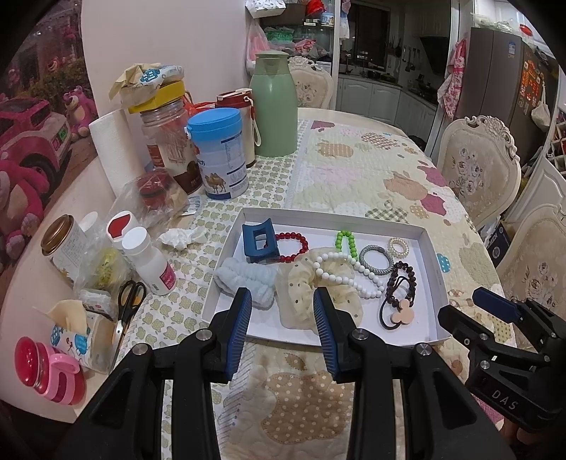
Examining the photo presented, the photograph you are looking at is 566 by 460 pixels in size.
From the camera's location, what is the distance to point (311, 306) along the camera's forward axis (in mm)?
251

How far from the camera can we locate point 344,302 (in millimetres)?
257

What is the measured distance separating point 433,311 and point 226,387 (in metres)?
0.314

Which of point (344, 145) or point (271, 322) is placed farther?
point (344, 145)

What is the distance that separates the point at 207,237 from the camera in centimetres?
37.0

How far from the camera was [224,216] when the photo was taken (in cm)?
40.5

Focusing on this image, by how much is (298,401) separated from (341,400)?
52 mm

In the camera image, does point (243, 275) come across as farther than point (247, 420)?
Yes

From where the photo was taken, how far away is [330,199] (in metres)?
0.434

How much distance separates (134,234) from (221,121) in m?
0.228

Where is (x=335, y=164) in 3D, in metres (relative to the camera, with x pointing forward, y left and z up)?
(0.525, -0.134, 0.187)

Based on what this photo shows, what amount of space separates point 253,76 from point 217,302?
49.8cm

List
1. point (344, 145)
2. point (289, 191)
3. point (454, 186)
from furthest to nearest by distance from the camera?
point (454, 186) > point (344, 145) > point (289, 191)

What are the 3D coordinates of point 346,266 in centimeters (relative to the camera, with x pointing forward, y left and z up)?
(29.1, -8.7, -4.0)

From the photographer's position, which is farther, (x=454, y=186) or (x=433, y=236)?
(x=454, y=186)

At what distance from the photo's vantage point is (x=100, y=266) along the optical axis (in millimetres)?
259

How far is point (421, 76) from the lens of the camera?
2.076 meters

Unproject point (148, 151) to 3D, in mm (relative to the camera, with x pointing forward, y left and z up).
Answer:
(384, 297, 188)

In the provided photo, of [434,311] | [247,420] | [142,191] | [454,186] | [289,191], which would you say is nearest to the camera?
[247,420]

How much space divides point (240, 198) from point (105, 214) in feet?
1.006

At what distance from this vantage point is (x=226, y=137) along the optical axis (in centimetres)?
34.4

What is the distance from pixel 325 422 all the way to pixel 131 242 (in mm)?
321

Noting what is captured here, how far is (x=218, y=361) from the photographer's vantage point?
0.069 m
